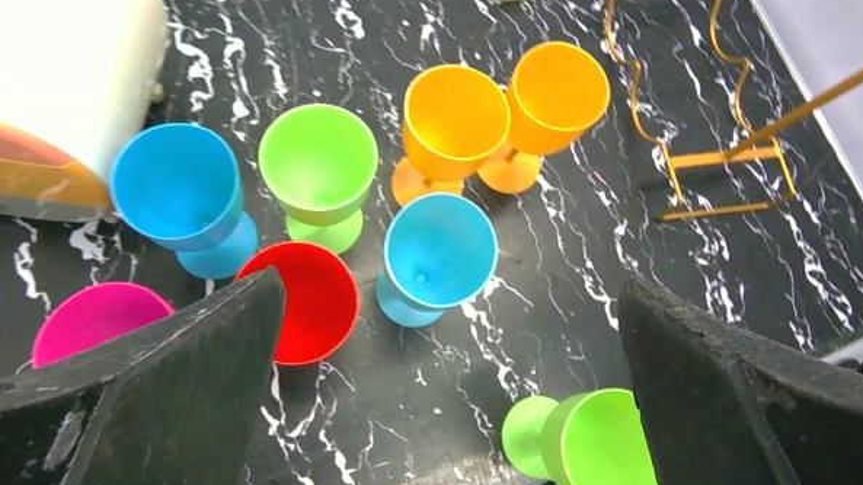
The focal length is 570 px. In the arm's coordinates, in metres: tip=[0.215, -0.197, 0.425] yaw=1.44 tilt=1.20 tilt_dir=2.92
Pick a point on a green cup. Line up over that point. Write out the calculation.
Green cup: pixel (584, 443)
Spot straight below the gripper: (358, 371)
Offset right in the picture ≈ 0.170 m
Offset up in the picture ≈ -0.057 m
Picture right, in the arm's axes = (cos(yaw), sin(yaw)) = (cos(1.44), sin(1.44)) = (0.130, 0.991)
Picture up, in the arm's axes = (-sin(yaw), cos(yaw)) = (-0.991, 0.130)
Move = offset right · picture right + offset up · picture up = 0.170 · (0.130, 0.991) + (-0.057) · (-0.991, 0.130) = (0.079, 0.161) m
New position = tip + move = (0.215, -0.197) + (0.079, 0.161) = (0.294, -0.036) m
Distance to move = √(0.079² + 0.161²) = 0.179 m
Lined up before moving (within 0.02 m)? 0.179 ≥ 0.02, so no
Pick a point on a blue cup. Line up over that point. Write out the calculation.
Blue cup: pixel (441, 243)
Spot straight below the gripper: (358, 371)
Offset right in the picture ≈ 0.058 m
Offset up in the picture ≈ 0.101 m
Picture right, in the arm's axes = (cos(yaw), sin(yaw)) = (cos(1.44), sin(1.44)) = (0.130, 0.991)
Picture up, in the arm's axes = (-sin(yaw), cos(yaw)) = (-0.991, 0.130)
Move = offset right · picture right + offset up · picture up = 0.058 · (0.130, 0.991) + 0.101 · (-0.991, 0.130) = (-0.093, 0.071) m
New position = tip + move = (0.215, -0.197) + (-0.093, 0.071) = (0.122, -0.126) m
Distance to move = √((-0.093)² + 0.071²) = 0.117 m
Lined up before moving (within 0.02 m)? 0.117 ≥ 0.02, so no
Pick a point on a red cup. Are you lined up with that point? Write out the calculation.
Red cup: pixel (322, 305)
Spot straight below the gripper: (358, 371)
Offset right in the picture ≈ -0.036 m
Offset up in the picture ≈ 0.044 m
Picture right, in the arm's axes = (cos(yaw), sin(yaw)) = (cos(1.44), sin(1.44)) = (0.130, 0.991)
Picture up, in the arm's axes = (-sin(yaw), cos(yaw)) = (-0.991, 0.130)
Move = offset right · picture right + offset up · picture up = -0.036 · (0.130, 0.991) + 0.044 · (-0.991, 0.130) = (-0.048, -0.030) m
New position = tip + move = (0.215, -0.197) + (-0.048, -0.030) = (0.167, -0.227) m
Distance to move = √((-0.048)² + (-0.030)²) = 0.057 m
Lined up (within 0.02 m)? 0.057 ≥ 0.02, so no
